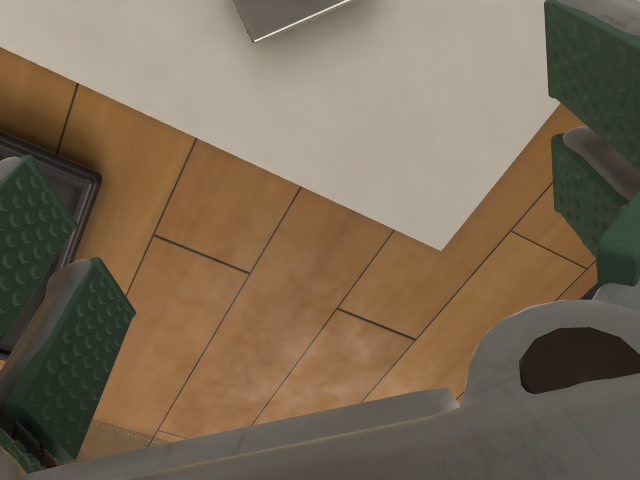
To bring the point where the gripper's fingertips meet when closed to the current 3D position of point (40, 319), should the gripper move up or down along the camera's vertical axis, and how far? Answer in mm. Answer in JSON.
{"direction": "down", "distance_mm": 31}

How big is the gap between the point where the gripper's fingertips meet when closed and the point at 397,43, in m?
0.24

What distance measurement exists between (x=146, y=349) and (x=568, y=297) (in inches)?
14.38

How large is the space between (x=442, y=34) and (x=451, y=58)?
0.02m

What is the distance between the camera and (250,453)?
4.0 cm

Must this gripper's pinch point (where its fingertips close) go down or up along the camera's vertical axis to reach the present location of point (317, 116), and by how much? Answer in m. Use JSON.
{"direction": "up", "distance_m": 0.068}

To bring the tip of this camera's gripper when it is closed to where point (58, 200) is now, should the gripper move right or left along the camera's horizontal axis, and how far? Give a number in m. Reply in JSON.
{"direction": "left", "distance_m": 0.057}

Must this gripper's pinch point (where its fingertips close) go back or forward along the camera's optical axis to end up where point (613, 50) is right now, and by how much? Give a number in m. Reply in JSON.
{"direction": "back", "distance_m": 0.043}

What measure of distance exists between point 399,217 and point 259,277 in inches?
4.79

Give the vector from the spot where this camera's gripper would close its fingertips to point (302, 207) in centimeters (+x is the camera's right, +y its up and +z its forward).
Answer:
(-0.9, 1.0, 27.4)

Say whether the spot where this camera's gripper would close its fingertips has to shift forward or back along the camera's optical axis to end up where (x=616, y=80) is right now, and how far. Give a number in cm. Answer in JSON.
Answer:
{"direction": "back", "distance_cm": 4.3}

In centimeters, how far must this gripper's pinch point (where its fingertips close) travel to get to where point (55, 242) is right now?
5.8

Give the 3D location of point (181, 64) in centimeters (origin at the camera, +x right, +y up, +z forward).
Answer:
(-8.6, 10.9, 33.9)

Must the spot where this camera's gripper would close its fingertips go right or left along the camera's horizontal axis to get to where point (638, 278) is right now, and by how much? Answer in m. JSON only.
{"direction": "right", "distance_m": 0.032}

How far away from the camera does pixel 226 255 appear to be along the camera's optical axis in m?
0.42

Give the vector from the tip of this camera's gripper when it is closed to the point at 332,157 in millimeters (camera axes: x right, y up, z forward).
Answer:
(12, 43, 249)

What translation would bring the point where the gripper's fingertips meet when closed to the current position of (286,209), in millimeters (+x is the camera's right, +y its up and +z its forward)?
(-21, 9, 275)

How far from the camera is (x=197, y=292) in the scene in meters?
0.45

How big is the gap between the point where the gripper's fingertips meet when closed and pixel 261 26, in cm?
20.4

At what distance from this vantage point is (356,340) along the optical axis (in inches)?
18.89
